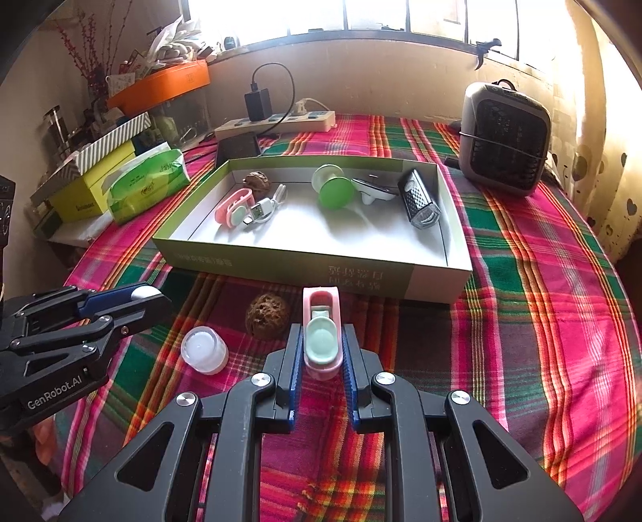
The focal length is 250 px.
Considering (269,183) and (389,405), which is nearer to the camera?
(389,405)

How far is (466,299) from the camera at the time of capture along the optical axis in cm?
15.4

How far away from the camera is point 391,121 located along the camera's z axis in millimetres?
441

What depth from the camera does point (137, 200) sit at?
271 millimetres

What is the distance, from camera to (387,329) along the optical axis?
5.79 inches

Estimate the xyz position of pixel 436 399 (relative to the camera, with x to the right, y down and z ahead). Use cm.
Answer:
(4.0, 4.4, 6.8)

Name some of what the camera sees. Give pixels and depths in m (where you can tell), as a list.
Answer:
- white USB cable [263,211]
- green spool [335,189]: 0.214 m
- clear round cap [203,349]
- small black grater [419,199]: 0.192 m
- open green box [281,261]: 0.156 m
- loose walnut [267,315]: 0.137 m

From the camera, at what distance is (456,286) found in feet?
0.453

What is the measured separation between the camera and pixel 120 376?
13.2 cm

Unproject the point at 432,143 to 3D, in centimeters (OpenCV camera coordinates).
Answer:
(19.3, -21.4, 35.0)

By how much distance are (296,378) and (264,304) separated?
6.8 centimetres

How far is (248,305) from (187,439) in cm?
12.3

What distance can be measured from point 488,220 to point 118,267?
16.14 inches

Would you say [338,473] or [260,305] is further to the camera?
[260,305]

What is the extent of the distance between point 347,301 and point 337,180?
4.31 inches

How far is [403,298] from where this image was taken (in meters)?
0.158

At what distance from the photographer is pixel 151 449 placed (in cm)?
4.4

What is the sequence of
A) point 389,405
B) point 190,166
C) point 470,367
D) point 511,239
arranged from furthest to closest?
1. point 190,166
2. point 511,239
3. point 470,367
4. point 389,405
